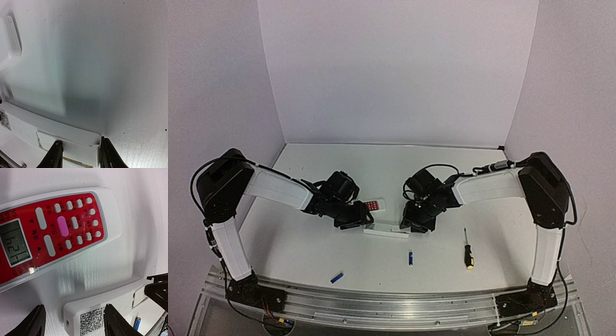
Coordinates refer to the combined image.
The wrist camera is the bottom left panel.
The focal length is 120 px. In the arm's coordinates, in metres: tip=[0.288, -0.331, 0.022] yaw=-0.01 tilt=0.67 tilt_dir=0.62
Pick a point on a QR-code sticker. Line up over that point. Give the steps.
QR-code sticker: at (91, 325)
Where the gripper would land: (74, 311)
Gap right in the picture ≈ 0.014 m
Gap up in the picture ≈ -0.018 m
Picture right, in the arm's axes = (cos(yaw), sin(yaw)) = (cos(-0.01), sin(-0.01)) = (1.000, -0.010)
Picture up, in the arm's axes = (-sin(yaw), cos(yaw)) = (0.010, 1.000)
Move = gap right × picture right + gap up × picture up = 0.014 × (1.000, -0.010) + (-0.018) × (0.010, 1.000) = (0.014, -0.018) m
New position = tip + move = (0.288, -0.331) + (0.014, -0.018) = (0.302, -0.349) m
Length of the move = √(0.014² + (-0.018)²) = 0.023 m
Lined up already (within 0.02 m)? 0.023 ≥ 0.02, so no
